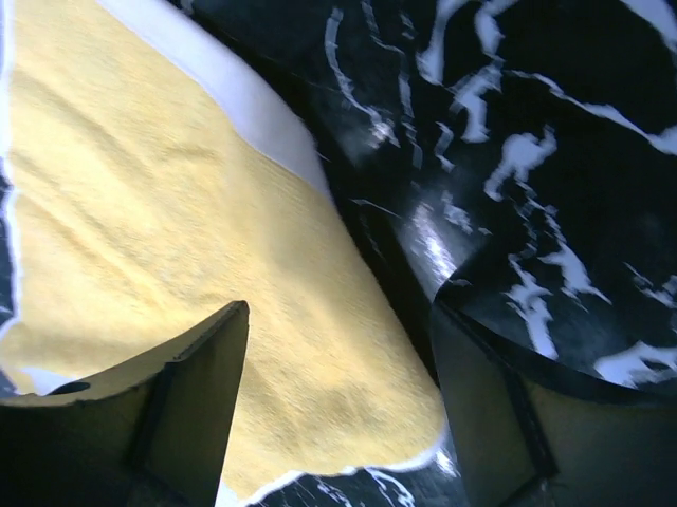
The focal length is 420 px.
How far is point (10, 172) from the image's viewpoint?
0.222 metres

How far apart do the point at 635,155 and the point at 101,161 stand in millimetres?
201

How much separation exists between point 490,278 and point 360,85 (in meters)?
0.073

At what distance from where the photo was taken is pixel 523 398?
74mm

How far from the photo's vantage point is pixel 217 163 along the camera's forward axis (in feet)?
0.509

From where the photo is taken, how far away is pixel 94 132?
0.179m

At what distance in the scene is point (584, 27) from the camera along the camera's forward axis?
0.093m

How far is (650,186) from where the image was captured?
103 millimetres

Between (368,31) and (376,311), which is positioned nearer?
(368,31)

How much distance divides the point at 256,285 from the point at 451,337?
89mm

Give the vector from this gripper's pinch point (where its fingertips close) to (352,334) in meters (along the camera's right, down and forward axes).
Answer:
(0.006, 0.010, 0.010)

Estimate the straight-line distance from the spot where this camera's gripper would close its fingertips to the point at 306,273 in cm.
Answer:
1.9

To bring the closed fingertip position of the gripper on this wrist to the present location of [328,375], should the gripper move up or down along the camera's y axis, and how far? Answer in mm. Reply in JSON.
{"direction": "down", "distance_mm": 31}

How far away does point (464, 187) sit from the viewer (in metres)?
0.124

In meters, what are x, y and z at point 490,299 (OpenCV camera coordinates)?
(0.050, 0.014, 0.139)

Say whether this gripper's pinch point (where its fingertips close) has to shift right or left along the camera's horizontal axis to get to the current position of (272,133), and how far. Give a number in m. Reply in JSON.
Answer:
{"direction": "left", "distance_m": 0.022}

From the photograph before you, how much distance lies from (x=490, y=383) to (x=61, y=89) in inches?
7.85

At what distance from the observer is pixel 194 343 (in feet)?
0.336

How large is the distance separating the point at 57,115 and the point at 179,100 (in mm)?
76

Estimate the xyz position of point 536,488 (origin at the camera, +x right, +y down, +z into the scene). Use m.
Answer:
(0.033, 0.039, 0.070)

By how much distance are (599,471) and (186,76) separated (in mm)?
155

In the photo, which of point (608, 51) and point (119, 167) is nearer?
point (608, 51)

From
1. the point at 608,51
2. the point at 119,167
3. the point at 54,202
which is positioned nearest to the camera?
the point at 608,51

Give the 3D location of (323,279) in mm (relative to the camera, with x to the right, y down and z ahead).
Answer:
(-7, 8, 154)

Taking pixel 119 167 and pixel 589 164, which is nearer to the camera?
pixel 589 164

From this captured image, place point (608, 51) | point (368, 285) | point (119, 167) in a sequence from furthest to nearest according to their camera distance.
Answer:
point (119, 167)
point (368, 285)
point (608, 51)

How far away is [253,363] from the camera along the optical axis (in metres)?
0.204
